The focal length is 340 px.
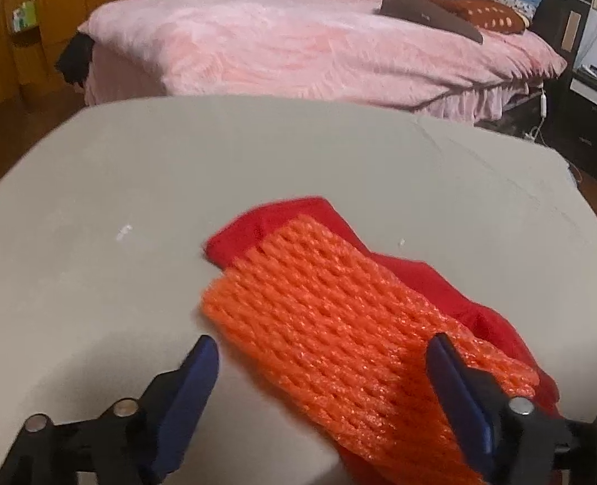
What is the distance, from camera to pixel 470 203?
8.58 inches

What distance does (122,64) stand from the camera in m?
0.734

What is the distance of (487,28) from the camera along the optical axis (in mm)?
1071

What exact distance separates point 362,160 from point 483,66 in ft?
2.630

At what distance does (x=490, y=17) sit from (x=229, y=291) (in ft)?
5.400

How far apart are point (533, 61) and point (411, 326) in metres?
1.384

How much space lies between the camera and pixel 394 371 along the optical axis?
0.115 metres

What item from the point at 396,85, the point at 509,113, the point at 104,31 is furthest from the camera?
the point at 509,113

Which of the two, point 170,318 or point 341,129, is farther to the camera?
point 341,129

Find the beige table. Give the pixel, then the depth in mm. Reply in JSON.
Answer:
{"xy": [99, 201], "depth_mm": 210}

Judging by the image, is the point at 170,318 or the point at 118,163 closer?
the point at 170,318

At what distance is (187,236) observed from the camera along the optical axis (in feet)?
0.615

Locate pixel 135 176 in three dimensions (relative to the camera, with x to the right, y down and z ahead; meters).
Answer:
(-0.121, -0.048, 0.229)

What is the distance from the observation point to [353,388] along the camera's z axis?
0.113 m

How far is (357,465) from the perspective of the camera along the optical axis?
10.3 centimetres

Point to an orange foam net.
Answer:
(338, 313)

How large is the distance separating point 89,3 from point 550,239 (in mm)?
3035

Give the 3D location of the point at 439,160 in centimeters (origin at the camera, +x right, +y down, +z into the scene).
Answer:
(11.3, -6.7, 25.5)

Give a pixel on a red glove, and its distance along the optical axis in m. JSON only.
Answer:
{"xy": [489, 324], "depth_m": 0.138}

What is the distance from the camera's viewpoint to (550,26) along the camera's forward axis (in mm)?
1212
